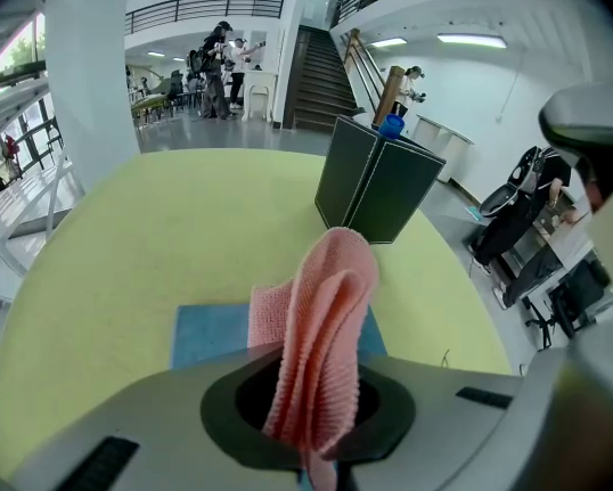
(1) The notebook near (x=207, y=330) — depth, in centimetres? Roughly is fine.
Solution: 9
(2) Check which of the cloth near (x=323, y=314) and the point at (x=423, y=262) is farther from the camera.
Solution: point at (x=423, y=262)
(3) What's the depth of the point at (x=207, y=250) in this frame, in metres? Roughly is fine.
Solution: 0.15
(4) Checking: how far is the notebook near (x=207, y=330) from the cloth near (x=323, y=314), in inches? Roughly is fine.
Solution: 3
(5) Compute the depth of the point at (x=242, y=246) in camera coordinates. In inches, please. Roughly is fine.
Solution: 6
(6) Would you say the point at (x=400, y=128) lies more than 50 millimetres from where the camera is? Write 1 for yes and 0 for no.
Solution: 1
